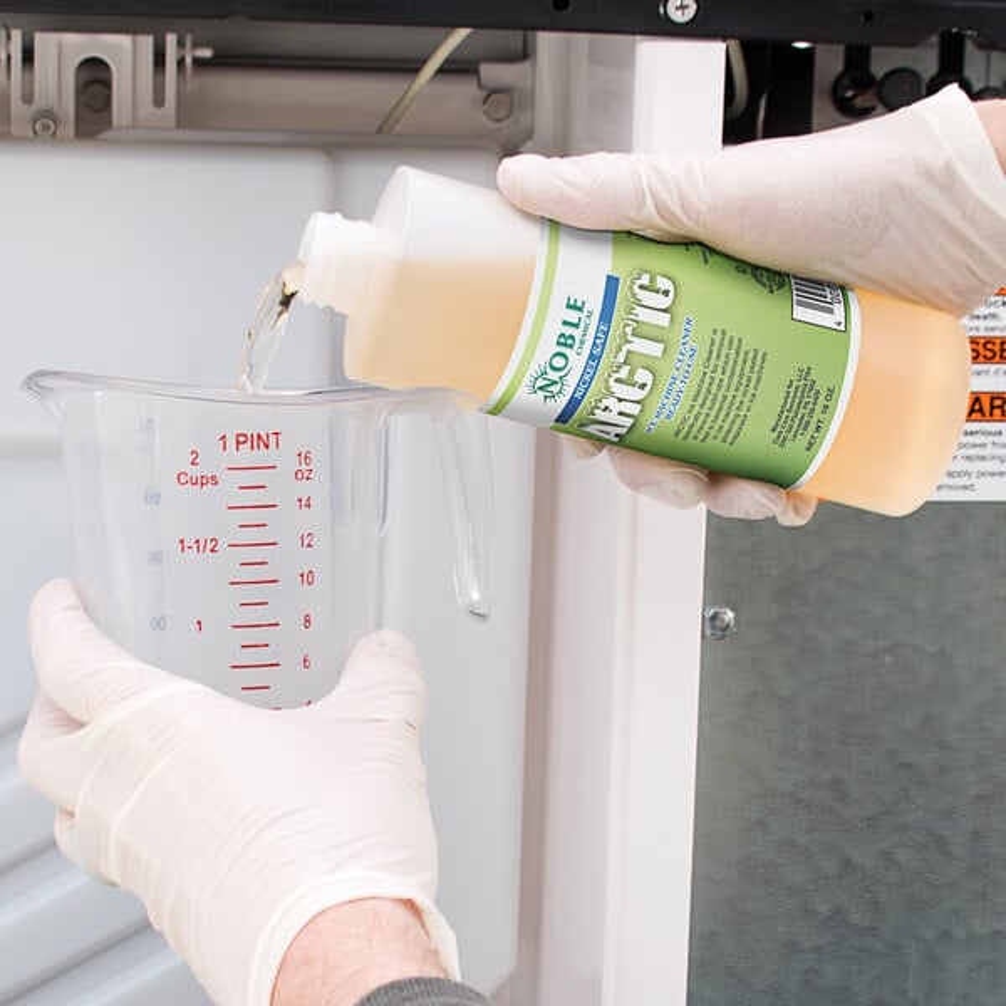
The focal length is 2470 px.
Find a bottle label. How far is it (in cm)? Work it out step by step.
Position in the image: (681, 356)
Endpoints: (523, 322), (849, 389)
Apparent size = sqrt((849 - 523)^2 + (389 - 322)^2) = 333 px
Real size: about 8.8 cm
Distance from the camera = focal length * real size / apparent size = 2470 * 8.8 / 333 = 65.3 cm
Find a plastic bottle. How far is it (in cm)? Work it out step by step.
Position in the image: (646, 344)
Endpoints: (299, 254), (958, 425)
Apparent size = sqrt((958 - 299)^2 + (425 - 254)^2) = 681 px
Real size: about 18.0 cm
Distance from the camera = focal length * real size / apparent size = 2470 * 18.0 / 681 = 65.3 cm
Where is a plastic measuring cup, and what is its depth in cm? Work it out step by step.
Position in the image: (248, 522)
Endpoints: (71, 508), (487, 542)
Apparent size = sqrt((487 - 71)^2 + (542 - 508)^2) = 417 px
Real size: about 11.1 cm
Distance from the camera = focal length * real size / apparent size = 2470 * 11.1 / 417 = 65.7 cm
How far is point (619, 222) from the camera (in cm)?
65.0
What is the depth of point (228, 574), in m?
0.66
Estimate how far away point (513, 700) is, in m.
0.84
